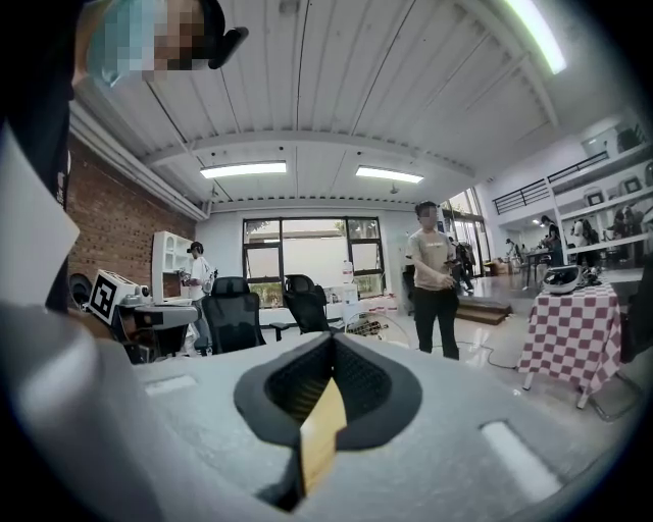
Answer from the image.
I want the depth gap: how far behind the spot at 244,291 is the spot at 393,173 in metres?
I'd say 0.81 m.
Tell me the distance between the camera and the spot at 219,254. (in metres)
The depth is 3.41 m.
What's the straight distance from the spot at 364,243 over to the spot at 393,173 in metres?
Around 2.35 m, point to point.
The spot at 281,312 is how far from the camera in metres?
It's roughly 3.49 m from the lens.
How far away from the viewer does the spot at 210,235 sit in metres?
Depth: 3.39 m.
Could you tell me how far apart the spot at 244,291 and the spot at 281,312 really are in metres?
Estimated: 2.31 m.
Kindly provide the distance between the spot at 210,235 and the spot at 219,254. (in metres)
About 0.59 m, straight-line.
